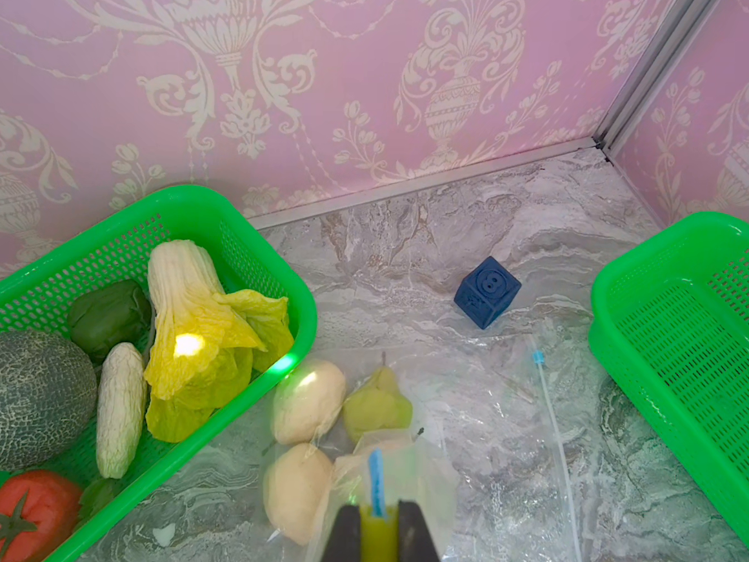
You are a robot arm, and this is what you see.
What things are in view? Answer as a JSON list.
["green basket", "green basket", "netted melon", "green pepper", "tomato", "leafy cabbage", "pale elongated vegetable", "blue cube", "clear zip bag", "yellow-green pear", "round tan item", "round tan item", "gripper"]

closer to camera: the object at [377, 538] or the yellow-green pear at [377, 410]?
the object at [377, 538]

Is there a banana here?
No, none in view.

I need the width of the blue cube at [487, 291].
0.073 m

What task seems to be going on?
The gripper seems to be handling a clear zip bag with produce in or under it.

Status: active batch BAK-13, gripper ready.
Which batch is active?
The active batch is BAK-13.

